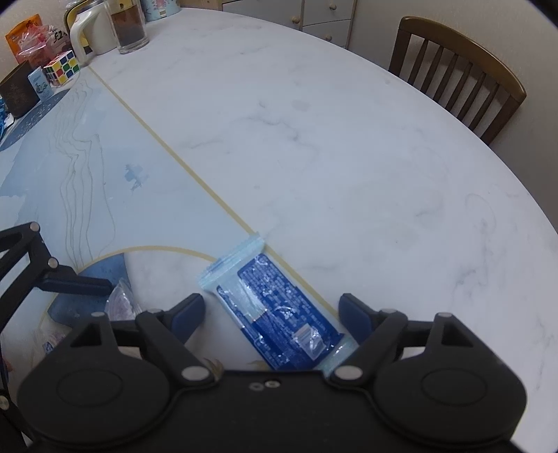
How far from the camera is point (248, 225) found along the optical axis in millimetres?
184

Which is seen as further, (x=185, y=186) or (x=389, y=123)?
(x=389, y=123)

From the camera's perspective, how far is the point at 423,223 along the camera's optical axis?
187mm

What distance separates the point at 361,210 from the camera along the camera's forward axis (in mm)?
190

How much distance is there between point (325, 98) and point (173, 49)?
28.2 centimetres

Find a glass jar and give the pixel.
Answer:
[130, 27]

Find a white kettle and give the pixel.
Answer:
(91,31)

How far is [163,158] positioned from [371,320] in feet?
0.686

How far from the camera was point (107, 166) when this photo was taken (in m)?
0.211

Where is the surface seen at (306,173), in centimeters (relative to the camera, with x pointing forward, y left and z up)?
(20.5, -2.7, 5.3)

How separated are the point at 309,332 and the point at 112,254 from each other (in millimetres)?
155

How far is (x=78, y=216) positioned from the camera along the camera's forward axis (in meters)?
0.188

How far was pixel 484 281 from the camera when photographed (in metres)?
0.165

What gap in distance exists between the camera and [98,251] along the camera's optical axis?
174 millimetres

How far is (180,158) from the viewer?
0.695 feet

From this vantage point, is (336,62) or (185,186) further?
(336,62)

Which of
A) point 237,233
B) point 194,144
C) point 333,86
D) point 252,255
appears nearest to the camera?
point 252,255

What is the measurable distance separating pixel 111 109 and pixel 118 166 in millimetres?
121

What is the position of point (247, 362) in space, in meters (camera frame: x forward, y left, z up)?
(0.145, 0.015, -0.076)

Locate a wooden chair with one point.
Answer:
(457, 43)

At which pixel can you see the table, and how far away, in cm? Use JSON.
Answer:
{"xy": [314, 139], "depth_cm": 22.2}
